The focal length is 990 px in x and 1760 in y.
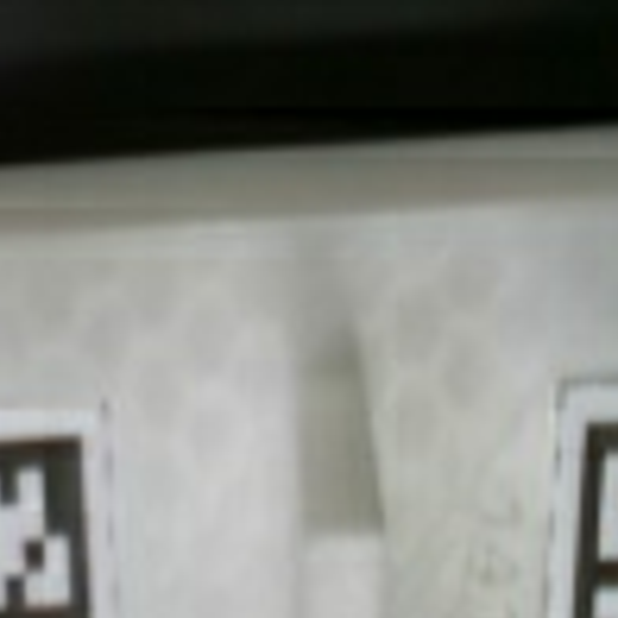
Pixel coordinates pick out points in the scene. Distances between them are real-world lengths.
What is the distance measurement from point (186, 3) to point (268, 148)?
0.52 inches

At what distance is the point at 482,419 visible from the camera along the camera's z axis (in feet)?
0.367

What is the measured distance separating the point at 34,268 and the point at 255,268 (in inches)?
0.93

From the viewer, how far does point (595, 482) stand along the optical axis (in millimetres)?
114

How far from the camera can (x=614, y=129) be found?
11.7cm

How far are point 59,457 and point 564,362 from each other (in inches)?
2.18

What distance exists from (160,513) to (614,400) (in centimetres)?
5.0

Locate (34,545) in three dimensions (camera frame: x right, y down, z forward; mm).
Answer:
(-31, 15, 112)

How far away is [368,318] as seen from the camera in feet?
0.355

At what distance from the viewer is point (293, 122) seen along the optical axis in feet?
0.378

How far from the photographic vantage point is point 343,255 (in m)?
0.106

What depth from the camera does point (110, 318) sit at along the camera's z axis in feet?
0.348

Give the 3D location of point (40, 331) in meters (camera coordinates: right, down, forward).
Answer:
(-0.029, 0.001, 0.106)

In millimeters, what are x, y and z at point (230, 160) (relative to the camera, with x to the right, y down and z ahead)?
(-9, -10, 113)

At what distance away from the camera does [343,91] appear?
115 millimetres

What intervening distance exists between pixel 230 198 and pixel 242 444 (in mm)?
16

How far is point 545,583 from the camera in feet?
0.384
